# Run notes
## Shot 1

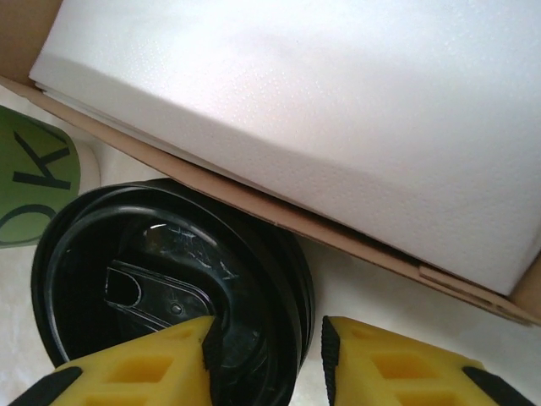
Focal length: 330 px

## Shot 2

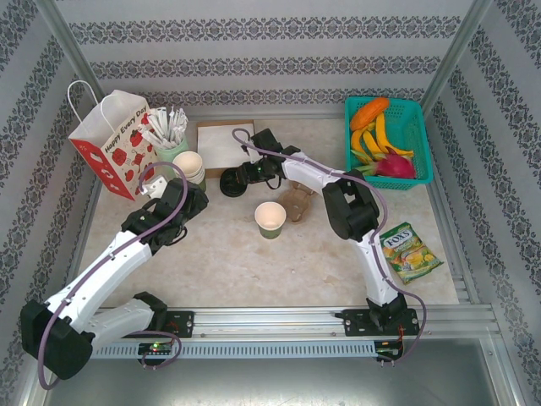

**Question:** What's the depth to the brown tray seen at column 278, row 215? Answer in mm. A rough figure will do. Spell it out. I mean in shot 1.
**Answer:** eighty-four millimetres

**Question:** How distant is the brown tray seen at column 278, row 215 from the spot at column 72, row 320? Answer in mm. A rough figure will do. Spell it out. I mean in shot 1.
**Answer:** eighty-two millimetres

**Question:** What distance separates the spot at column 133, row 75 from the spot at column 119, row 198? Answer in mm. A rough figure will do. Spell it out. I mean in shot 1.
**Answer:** sixty-one millimetres

